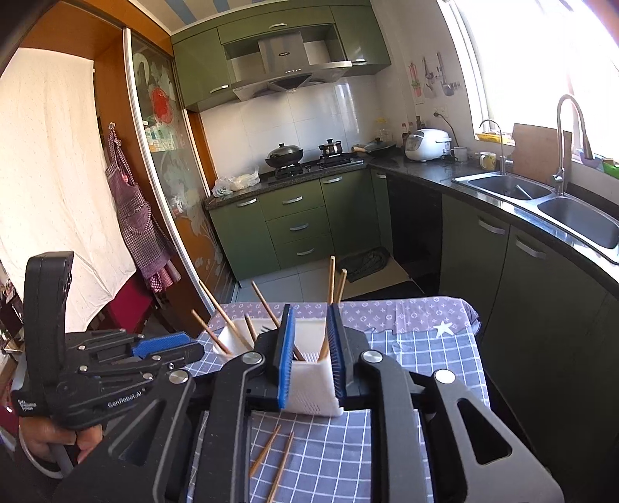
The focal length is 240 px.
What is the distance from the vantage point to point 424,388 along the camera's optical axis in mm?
64

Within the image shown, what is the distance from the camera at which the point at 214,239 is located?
69.37 inches

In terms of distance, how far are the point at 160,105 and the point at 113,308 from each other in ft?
4.226

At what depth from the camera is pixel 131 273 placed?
1.055 meters

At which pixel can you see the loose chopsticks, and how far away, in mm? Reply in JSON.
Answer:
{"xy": [265, 451], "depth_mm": 249}

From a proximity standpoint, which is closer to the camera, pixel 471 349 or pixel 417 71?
pixel 471 349

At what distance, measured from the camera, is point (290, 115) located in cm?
189.7

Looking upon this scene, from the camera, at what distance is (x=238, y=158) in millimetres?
2000

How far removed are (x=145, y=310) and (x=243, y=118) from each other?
69.49 inches

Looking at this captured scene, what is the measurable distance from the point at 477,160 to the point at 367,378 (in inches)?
62.60

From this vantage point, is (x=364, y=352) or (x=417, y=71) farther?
(x=417, y=71)

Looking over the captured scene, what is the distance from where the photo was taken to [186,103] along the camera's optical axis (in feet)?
4.614

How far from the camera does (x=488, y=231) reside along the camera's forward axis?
63.9cm

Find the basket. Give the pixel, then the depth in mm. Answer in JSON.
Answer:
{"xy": [313, 391], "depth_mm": 244}

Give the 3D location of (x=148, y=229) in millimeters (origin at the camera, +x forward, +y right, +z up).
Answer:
(1084, -863, 143)

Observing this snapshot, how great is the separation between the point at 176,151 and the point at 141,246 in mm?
698

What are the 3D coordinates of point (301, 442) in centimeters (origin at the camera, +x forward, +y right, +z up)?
(25.8, -0.8, -26.2)

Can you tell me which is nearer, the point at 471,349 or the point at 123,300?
the point at 471,349

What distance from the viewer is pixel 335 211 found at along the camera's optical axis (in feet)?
5.890
